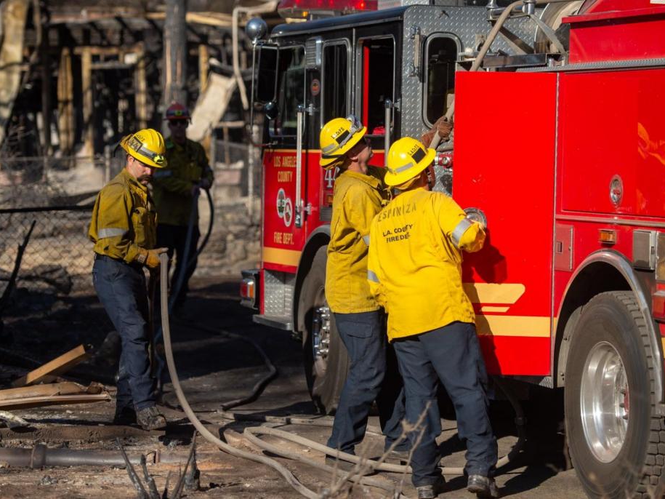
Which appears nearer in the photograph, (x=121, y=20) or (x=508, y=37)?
(x=508, y=37)

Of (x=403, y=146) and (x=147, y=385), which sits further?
(x=147, y=385)

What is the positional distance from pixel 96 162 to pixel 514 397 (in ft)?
113

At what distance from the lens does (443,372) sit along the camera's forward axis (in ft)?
40.5

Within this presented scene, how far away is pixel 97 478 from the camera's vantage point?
13.1 m

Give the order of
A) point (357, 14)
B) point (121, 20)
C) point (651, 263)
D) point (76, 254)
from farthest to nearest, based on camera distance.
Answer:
point (121, 20)
point (76, 254)
point (357, 14)
point (651, 263)

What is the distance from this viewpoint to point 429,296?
12283mm

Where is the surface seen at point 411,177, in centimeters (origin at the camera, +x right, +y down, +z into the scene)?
(40, -36, 1263)

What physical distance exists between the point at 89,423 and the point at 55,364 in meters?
1.81

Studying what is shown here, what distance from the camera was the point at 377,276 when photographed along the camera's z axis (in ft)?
42.3

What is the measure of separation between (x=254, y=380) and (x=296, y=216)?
197 centimetres

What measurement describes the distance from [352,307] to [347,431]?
2.26 ft

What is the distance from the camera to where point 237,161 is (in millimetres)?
49183

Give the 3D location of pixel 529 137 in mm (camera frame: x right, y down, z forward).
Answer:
(1018, -577, 12948)

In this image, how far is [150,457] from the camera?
1409cm

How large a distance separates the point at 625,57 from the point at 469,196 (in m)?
1.48

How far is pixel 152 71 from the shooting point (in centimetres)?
5558

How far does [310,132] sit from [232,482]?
5.46 metres

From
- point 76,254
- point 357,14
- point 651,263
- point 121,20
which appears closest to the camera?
point 651,263

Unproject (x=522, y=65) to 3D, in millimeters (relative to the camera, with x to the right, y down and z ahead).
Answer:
(1040, -1002, 13675)

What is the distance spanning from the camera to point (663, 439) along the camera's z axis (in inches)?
433

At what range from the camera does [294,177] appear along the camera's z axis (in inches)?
736

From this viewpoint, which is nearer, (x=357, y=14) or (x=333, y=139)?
(x=333, y=139)
